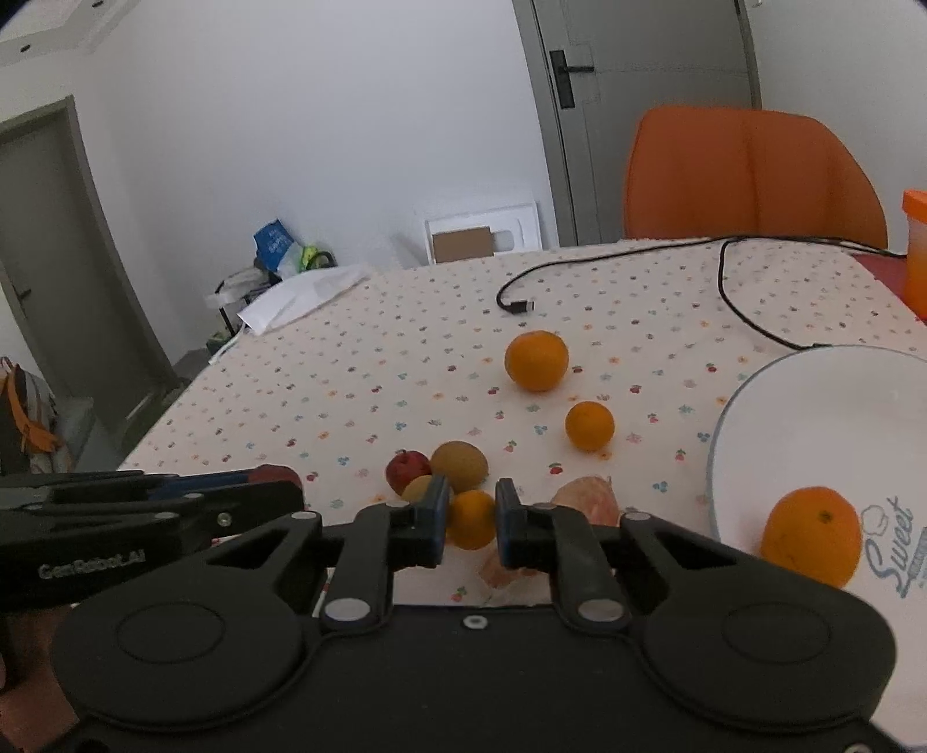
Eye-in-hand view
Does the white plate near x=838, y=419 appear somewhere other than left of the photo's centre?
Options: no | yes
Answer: yes
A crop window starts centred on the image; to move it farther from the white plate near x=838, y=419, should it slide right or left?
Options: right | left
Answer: left
